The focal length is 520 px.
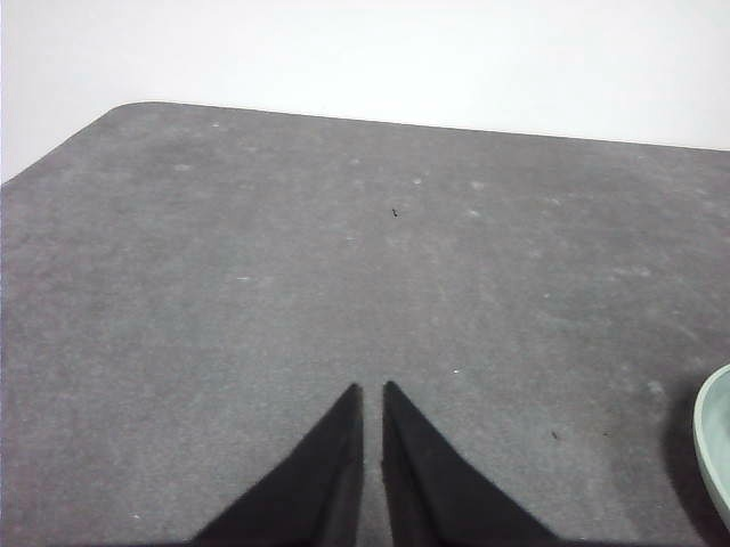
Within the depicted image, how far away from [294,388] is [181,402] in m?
0.058

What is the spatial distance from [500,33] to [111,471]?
0.639 meters

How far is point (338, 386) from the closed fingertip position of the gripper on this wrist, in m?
0.167

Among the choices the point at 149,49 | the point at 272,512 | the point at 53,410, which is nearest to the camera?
the point at 272,512

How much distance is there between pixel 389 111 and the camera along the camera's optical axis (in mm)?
709

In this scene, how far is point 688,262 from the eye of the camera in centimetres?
44.8

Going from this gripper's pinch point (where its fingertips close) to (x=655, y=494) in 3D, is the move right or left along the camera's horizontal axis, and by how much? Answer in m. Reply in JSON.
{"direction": "right", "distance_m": 0.132}

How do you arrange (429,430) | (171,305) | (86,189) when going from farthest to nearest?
1. (86,189)
2. (171,305)
3. (429,430)

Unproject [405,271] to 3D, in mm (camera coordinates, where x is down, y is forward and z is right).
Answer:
(-2, 394, 24)

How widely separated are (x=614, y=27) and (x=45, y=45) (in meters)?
0.708

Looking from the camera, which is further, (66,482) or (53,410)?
(53,410)

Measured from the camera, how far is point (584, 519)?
233 mm

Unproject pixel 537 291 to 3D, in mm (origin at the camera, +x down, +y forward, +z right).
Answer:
(13, 388, 123)

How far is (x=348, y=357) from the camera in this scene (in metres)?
0.308

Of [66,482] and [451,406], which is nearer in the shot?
[66,482]

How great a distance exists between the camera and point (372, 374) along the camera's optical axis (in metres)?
0.297

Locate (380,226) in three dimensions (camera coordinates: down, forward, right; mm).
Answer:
(-42, 455, 6)

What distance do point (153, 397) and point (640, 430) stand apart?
0.846ft

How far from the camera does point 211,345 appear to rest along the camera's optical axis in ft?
0.999

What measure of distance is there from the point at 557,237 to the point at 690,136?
0.423 metres

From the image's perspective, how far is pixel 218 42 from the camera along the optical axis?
65.4 cm

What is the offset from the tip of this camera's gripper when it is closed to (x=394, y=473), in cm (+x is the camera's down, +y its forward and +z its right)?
(0.9, -2.2, 0.3)

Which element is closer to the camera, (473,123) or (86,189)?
(86,189)

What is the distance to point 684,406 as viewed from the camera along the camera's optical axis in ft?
0.980

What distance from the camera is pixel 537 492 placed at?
0.792ft

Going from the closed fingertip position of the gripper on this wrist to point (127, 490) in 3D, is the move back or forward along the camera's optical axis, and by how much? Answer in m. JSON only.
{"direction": "forward", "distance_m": 0.100}

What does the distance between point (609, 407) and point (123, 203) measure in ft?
1.320
